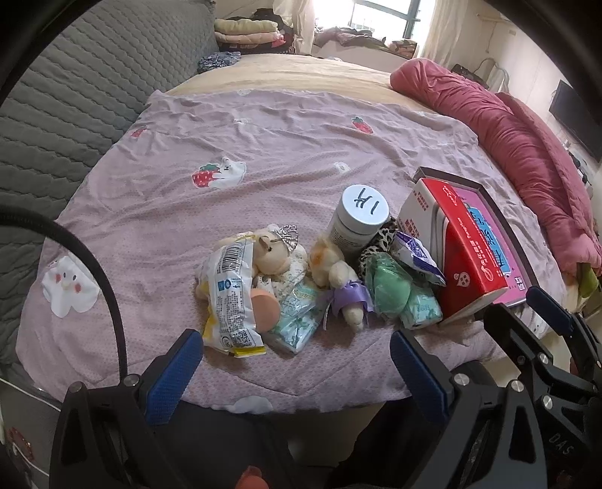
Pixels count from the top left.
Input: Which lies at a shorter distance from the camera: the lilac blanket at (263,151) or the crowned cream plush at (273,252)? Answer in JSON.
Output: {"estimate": "crowned cream plush"}
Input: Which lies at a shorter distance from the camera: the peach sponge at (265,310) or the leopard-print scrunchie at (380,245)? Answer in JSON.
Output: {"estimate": "peach sponge"}
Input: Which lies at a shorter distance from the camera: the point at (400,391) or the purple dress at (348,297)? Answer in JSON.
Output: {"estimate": "purple dress at (348,297)"}
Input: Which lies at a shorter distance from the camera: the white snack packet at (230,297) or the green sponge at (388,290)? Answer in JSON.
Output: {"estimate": "white snack packet"}
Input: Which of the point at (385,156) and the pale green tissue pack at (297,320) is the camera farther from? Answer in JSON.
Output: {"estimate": "point at (385,156)"}
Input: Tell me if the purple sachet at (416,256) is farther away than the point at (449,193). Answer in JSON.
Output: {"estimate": false}
